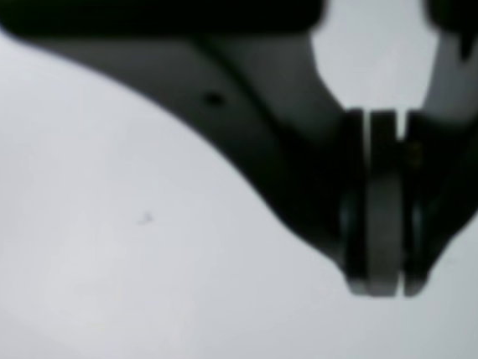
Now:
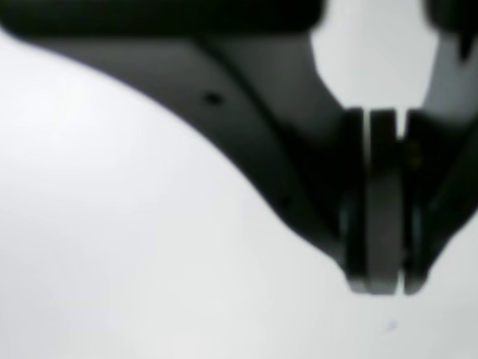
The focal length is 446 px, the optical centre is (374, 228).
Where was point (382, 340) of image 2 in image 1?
[142, 242]
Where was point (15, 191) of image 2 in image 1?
out of view
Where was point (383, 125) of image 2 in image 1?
on the gripper
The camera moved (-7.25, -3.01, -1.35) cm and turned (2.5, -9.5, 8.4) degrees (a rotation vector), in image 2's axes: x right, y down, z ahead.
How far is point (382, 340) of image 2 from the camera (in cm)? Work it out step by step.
Match in image 1: (142, 242)
Lens distortion: small
With the camera's turn undone = (142, 242) rotated by (-2.5, 9.5, -8.4) degrees = (234, 286)
Disparity in x = 234 − 382 = -148 px
Pixels from centre = 234 − 374 = -140 px
Depth = (focal length × move right − pixels from centre × move ahead) / disparity = (446 × (-7.25) − (-140) × (-1.35)) / (-148) = (-3233.5 − 189) / (-148) = -3422.5 / (-148) = 23.1 cm
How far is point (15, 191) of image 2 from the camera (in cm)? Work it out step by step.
Match in image 1: out of view, so can't triangulate
Depth ≈ 22.8 cm
